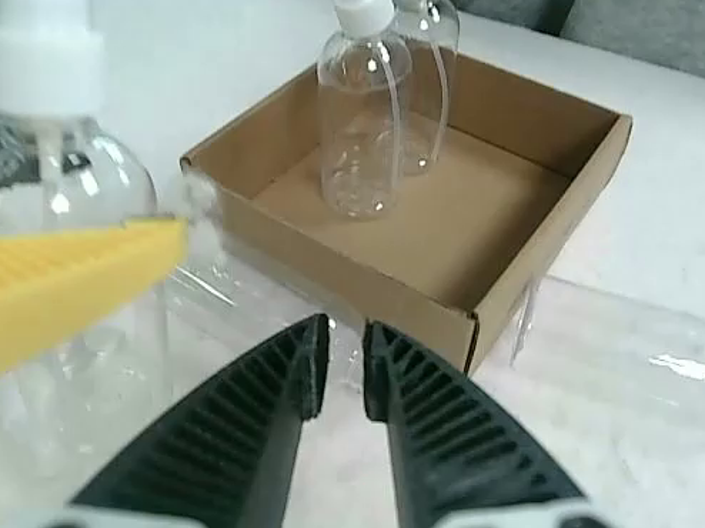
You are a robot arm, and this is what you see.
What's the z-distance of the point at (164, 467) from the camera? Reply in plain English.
The camera is separated from the point at (164, 467) by 9 centimeters.

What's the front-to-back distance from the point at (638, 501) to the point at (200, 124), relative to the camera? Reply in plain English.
Subtracting the depth of the point at (638, 501) from that of the point at (200, 124) gives 15 centimeters.

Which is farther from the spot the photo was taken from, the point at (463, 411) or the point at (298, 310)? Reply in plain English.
Of the point at (463, 411) and the point at (298, 310), the one sitting further away is the point at (298, 310).

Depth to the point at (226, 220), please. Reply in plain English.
The estimated depth of the point at (226, 220) from the camera is 31 centimeters.

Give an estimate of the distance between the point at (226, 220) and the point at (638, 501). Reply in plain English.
Measured point to point, the point at (226, 220) and the point at (638, 501) are 21 centimeters apart.

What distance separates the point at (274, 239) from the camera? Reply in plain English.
Measured from the camera, the point at (274, 239) is 29 centimeters away.

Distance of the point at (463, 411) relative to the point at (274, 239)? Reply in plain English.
Going straight from the point at (274, 239) to the point at (463, 411) covers 20 centimeters.

